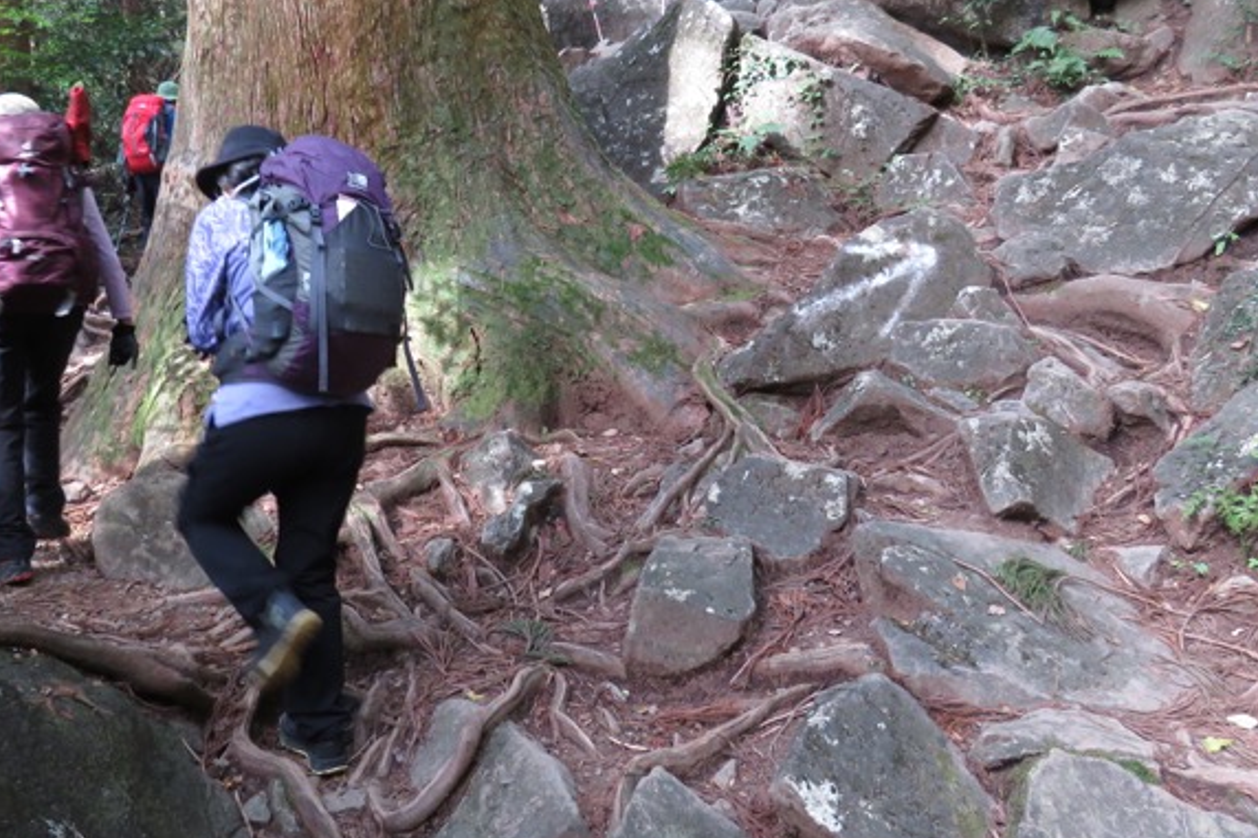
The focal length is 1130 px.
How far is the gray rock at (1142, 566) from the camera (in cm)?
354.9
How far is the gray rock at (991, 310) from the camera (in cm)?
493.4
